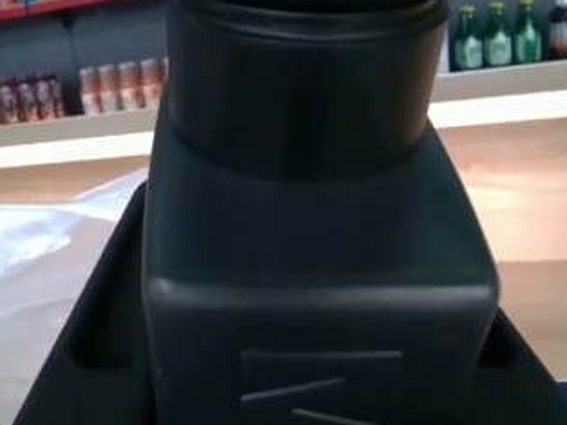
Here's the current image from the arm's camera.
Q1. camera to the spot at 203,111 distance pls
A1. 6.7 cm.

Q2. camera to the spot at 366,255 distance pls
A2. 6.2 cm.

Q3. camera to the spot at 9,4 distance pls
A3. 167.7 cm.

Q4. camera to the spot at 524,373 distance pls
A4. 8.2 cm.

